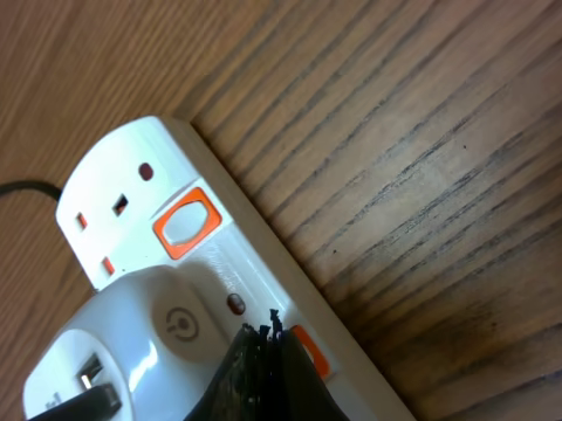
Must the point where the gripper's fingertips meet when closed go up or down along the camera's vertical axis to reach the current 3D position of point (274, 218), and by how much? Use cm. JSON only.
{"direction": "up", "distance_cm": 3.2}

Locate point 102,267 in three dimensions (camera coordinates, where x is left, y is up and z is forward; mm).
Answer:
(68, -22, 143)

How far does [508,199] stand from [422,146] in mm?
27

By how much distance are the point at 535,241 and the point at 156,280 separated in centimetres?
10.0

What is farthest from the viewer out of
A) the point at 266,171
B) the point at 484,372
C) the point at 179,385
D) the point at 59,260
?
the point at 59,260

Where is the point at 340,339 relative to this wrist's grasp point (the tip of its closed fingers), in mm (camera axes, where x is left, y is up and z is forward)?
(-20, -5, 21)

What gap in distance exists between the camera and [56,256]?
0.659 feet

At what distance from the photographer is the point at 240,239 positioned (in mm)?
119

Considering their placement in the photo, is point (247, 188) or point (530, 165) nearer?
point (530, 165)

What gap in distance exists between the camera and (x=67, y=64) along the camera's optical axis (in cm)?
18.6

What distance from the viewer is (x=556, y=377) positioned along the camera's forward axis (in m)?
0.10

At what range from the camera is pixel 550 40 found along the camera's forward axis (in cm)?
9.5

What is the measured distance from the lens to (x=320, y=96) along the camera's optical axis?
4.90 inches

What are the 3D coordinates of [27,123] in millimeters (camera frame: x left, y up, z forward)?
(140, 48, 206)

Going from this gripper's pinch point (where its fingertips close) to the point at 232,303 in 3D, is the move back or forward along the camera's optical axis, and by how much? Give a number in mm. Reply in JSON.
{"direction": "forward", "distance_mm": 21}

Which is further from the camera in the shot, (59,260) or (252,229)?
(59,260)

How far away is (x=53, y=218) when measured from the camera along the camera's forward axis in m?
0.20

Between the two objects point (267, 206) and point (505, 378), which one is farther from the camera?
point (267, 206)

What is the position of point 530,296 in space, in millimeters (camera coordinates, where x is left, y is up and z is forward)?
(-66, -23, 100)

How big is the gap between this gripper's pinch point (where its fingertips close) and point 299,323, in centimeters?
1.7

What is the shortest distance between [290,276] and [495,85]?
79 mm

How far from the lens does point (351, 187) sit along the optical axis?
0.12 meters

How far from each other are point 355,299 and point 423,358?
0.085 ft

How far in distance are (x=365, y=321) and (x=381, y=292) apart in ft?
0.04

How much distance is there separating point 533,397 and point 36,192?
0.23 metres

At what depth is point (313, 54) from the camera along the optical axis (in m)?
0.12

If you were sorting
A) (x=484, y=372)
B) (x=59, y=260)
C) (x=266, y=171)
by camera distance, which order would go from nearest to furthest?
(x=484, y=372), (x=266, y=171), (x=59, y=260)
